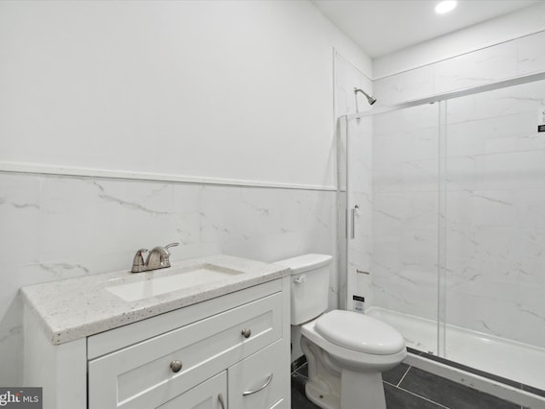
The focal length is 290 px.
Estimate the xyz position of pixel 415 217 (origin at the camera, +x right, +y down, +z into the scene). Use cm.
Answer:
(120, 11, 237)

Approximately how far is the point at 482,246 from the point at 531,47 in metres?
1.51

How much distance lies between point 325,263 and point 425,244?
3.51ft

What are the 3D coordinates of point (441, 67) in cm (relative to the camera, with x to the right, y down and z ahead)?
(147, -119, 245)

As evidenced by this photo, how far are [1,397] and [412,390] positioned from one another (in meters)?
1.88

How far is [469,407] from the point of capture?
1522 millimetres

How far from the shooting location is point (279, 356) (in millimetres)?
1113

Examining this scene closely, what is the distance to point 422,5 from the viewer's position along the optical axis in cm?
205

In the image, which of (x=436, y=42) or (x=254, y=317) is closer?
(x=254, y=317)

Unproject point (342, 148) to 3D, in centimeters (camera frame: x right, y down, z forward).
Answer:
(58, -46, 235)

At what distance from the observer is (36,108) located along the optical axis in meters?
0.96

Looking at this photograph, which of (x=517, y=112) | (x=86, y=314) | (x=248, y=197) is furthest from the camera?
(x=517, y=112)

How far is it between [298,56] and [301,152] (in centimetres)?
65

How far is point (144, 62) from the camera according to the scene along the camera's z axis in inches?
47.6

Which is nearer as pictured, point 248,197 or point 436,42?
point 248,197

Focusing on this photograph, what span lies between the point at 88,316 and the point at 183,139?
87 centimetres

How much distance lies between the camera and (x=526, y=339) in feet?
6.55

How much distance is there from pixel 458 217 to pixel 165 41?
233 cm

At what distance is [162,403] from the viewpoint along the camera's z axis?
0.75m

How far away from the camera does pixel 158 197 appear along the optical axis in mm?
1244

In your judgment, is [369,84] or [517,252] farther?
[369,84]

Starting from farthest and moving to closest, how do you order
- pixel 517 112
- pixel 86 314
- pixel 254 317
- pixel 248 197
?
pixel 517 112 > pixel 248 197 > pixel 254 317 > pixel 86 314

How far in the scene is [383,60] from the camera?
9.08 ft
